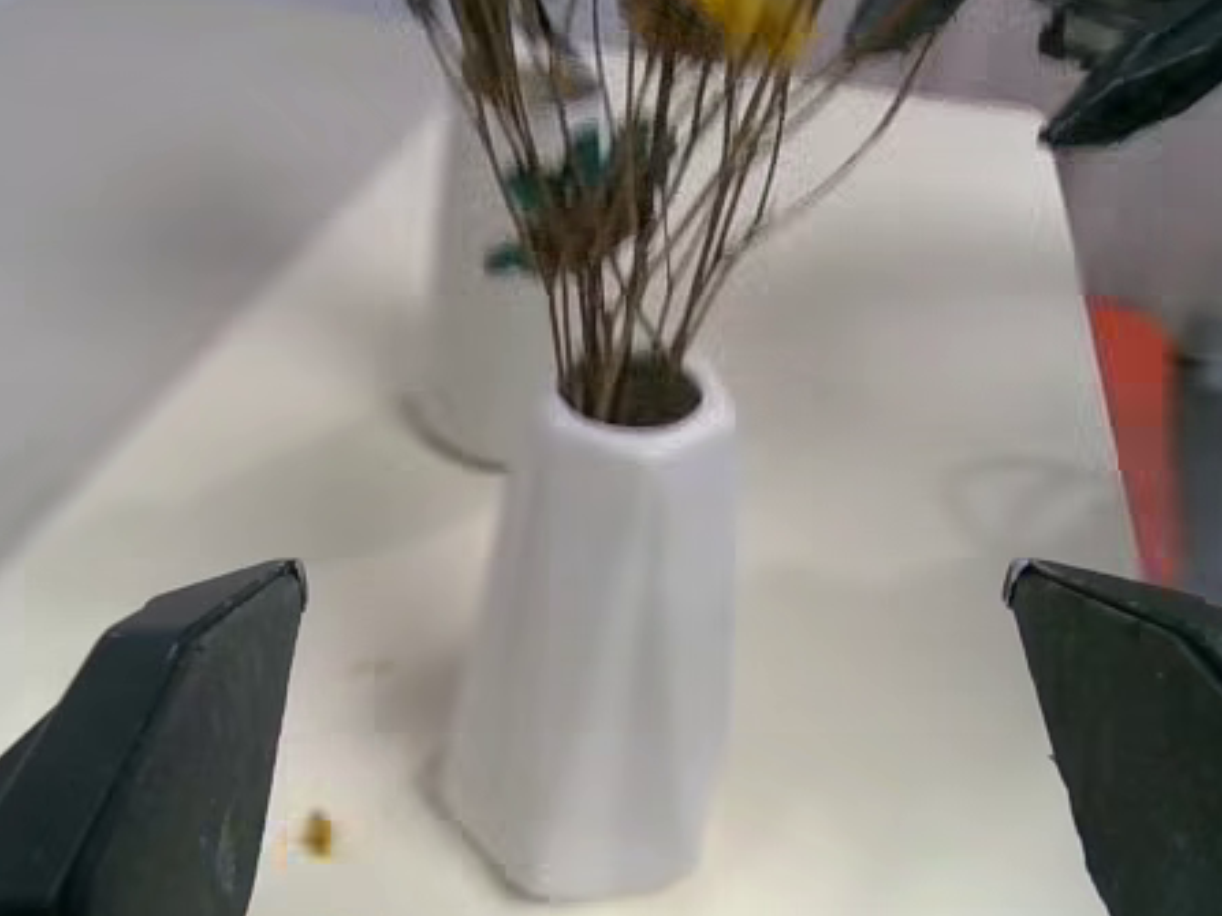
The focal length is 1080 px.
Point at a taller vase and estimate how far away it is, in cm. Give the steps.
Position in the image: (578, 775)
Edge pixels: (484, 603), (732, 659)
Span in the image = √((732 − 484)² + (659 − 603)²) = 254 px
Actual span ≈ 6.0 cm
Depth = focal length × actual span ÷ span in the image = 1080 × 6.0 ÷ 254 = 25.5 cm
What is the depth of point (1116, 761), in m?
0.09
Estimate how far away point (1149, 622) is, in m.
0.08
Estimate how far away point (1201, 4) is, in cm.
26.0
